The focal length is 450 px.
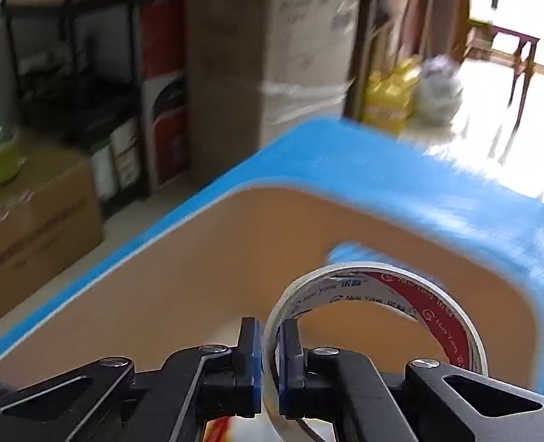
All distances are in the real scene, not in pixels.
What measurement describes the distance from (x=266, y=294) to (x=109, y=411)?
257 millimetres

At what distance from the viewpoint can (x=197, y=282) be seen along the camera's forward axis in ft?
0.93

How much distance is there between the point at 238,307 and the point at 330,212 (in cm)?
10.5

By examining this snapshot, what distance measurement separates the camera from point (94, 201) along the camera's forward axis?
1.00 meters

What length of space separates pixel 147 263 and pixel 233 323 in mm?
115

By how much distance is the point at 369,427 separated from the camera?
0.07 metres

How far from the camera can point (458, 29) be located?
1.77 meters

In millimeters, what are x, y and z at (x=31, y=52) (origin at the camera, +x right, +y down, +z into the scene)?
(-645, -454, 1049)

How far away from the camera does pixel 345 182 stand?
0.51 meters

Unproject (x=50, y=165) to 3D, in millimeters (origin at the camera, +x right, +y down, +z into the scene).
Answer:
(-492, -125, 929)

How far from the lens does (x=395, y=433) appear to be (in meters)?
0.07

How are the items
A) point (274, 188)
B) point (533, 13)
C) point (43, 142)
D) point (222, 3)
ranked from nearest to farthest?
point (274, 188)
point (222, 3)
point (43, 142)
point (533, 13)

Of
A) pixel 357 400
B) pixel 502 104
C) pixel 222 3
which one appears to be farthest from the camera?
pixel 502 104

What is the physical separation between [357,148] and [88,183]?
2.153ft

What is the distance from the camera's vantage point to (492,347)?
236 millimetres

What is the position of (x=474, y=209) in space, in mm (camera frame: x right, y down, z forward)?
(229, -14, 485)

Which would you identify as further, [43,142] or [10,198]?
[43,142]

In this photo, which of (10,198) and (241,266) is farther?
(10,198)

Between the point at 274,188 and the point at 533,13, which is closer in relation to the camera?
the point at 274,188

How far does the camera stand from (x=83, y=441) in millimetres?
64

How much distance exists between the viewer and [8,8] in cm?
86.8

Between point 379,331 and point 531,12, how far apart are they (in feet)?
10.04

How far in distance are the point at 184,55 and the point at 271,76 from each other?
249 millimetres
